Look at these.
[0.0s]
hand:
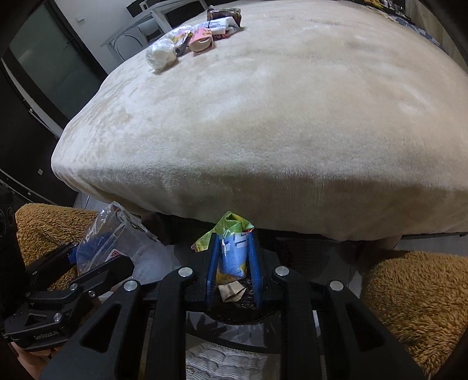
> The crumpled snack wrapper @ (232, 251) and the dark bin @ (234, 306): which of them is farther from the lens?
the dark bin
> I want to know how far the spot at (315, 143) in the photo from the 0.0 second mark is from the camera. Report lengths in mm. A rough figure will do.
104 mm
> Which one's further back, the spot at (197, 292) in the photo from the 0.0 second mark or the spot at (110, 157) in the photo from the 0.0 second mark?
the spot at (110, 157) in the photo from the 0.0 second mark
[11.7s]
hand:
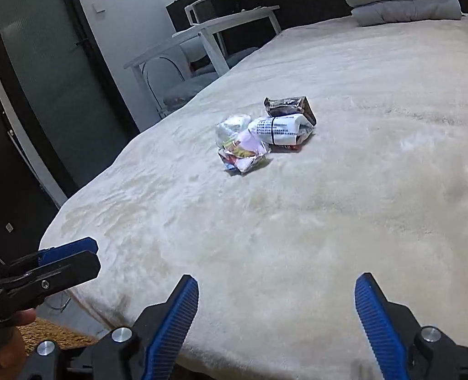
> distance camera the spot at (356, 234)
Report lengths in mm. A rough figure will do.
204 mm
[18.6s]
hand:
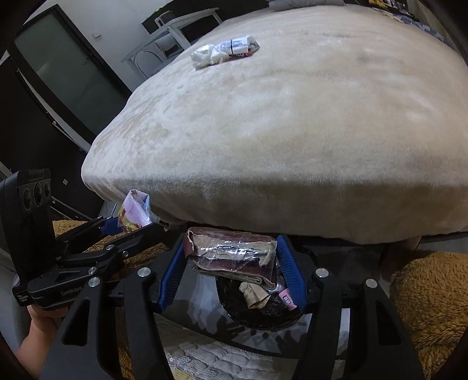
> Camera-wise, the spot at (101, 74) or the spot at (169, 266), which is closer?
the spot at (169, 266)
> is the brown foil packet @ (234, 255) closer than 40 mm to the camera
nope
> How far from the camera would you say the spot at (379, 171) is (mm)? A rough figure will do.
103 mm
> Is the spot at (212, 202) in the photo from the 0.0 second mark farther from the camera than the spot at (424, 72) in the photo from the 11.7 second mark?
nope
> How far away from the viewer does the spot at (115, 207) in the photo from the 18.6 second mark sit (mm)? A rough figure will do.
1139 mm
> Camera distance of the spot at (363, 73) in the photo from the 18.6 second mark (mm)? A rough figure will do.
123 mm
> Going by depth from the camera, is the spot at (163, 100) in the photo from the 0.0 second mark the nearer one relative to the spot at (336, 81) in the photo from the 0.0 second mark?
nope
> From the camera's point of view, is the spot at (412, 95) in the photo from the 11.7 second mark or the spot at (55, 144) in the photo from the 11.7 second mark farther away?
the spot at (55, 144) in the photo from the 11.7 second mark
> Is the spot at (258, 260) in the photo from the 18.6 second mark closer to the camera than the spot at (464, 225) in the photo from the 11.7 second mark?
yep
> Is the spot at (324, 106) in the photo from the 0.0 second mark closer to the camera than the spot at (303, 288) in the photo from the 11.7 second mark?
yep
